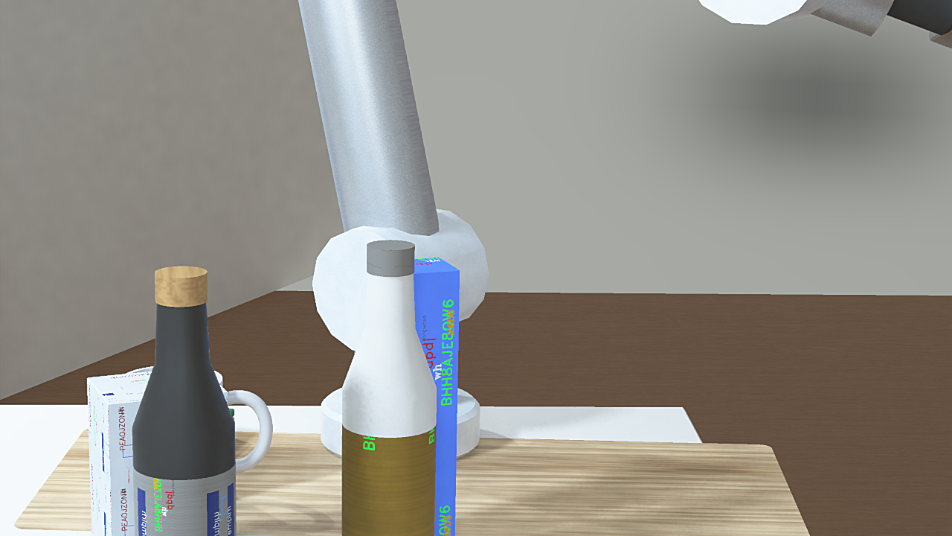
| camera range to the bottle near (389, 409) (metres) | 1.1 |
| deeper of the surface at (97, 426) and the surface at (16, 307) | surface at (16, 307) |
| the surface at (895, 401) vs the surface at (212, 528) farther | surface at (895, 401) |
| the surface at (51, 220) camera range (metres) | 4.8 |
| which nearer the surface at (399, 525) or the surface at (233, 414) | surface at (399, 525) |
